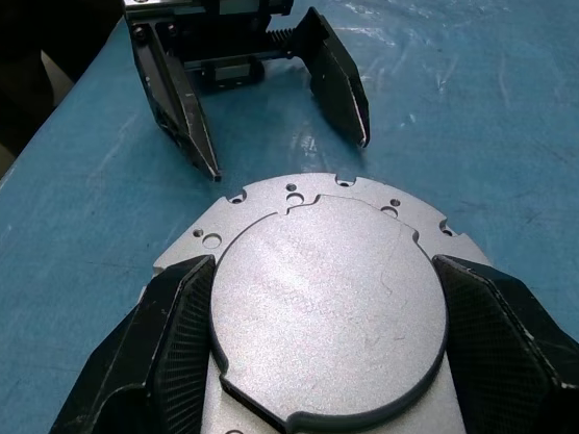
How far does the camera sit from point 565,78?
0.206 meters

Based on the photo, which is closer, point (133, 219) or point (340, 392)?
point (340, 392)

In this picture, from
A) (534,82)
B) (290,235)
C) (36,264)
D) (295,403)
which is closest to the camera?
(295,403)

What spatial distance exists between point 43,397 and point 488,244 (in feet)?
0.507

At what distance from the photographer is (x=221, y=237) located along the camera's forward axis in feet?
0.346

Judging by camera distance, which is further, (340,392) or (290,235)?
(290,235)

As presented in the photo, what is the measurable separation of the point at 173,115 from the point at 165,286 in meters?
0.094

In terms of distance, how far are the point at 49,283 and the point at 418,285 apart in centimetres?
12.2

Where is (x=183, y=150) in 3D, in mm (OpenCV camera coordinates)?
(-40, -25, 157)

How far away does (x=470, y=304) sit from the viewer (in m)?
0.083

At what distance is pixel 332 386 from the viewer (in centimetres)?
7.6

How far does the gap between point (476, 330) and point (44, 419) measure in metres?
0.118

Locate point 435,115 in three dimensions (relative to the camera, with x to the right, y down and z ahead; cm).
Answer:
(6.7, -4.6, 18.9)

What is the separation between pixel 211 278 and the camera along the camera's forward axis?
0.307 feet

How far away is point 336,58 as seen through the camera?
7.36 inches

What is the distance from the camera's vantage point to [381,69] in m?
0.209

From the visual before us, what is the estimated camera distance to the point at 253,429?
0.074m

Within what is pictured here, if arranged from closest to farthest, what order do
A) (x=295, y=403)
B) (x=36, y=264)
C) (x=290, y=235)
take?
(x=295, y=403) < (x=290, y=235) < (x=36, y=264)

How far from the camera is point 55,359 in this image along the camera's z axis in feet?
0.408

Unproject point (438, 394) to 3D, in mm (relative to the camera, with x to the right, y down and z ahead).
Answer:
(29, 35, 80)

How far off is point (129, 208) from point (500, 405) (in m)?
0.136

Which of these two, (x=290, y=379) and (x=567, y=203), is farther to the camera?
(x=567, y=203)

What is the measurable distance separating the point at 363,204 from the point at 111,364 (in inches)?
2.78
